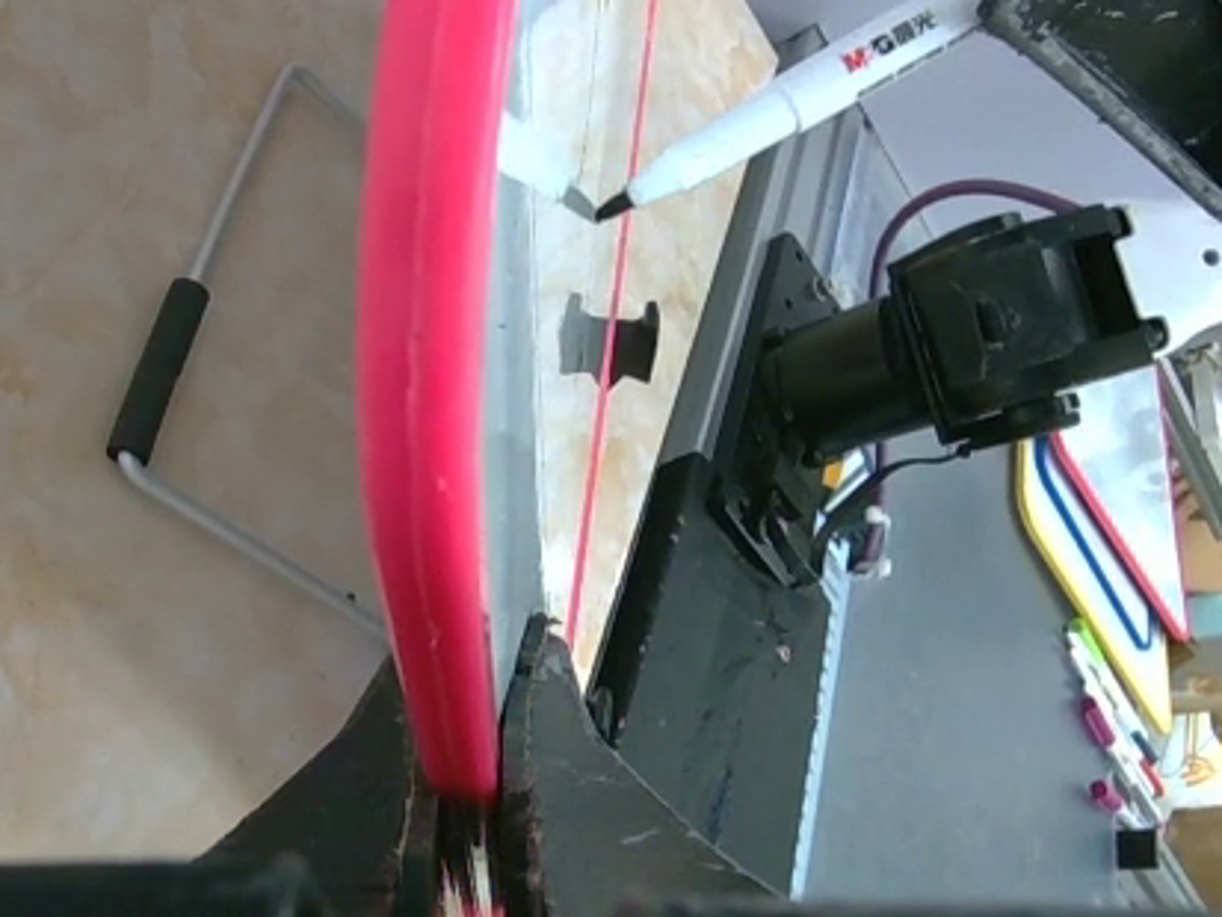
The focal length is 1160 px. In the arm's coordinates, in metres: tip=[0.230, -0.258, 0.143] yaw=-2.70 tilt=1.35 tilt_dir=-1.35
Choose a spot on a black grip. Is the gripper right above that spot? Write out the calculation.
Black grip: at (176, 323)
Going straight down, the gripper lands at: (12, 781)
Gap right in the picture: about 0.022 m
Gap up in the picture: about 0.117 m
Picture right, in the arm's axes = (cos(yaw), sin(yaw)) = (cos(-2.70), sin(-2.70)) = (-0.904, -0.427)
Picture up, in the arm's axes = (-sin(yaw), cos(yaw)) = (0.427, -0.904)
Move = gap right * picture right + gap up * picture up = 0.022 * (-0.904, -0.427) + 0.117 * (0.427, -0.904) = (0.030, -0.115) m
Target = tip + move = (0.230, -0.258) + (0.030, -0.115) = (0.260, -0.373) m
Distance to move = sqrt(0.030^2 + (-0.115)^2) = 0.119 m
Lined up (within 0.02 m)? 0.119 >= 0.02, so no
